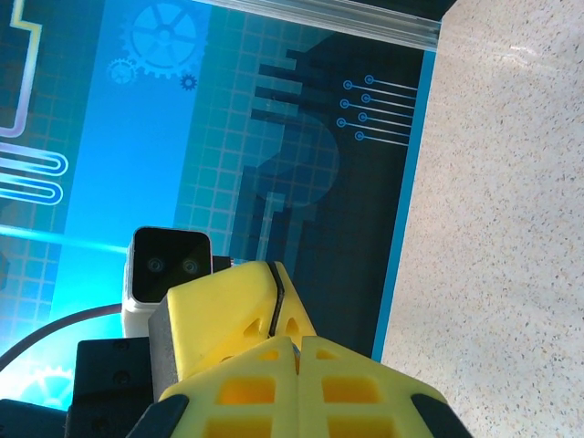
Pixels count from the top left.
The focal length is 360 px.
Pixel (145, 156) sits sixty-six centimetres from the camera.
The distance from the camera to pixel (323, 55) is sixty-eight centimetres.
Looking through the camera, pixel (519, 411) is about twenty-nine centimetres away.
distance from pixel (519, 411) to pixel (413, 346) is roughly twenty-one centimetres
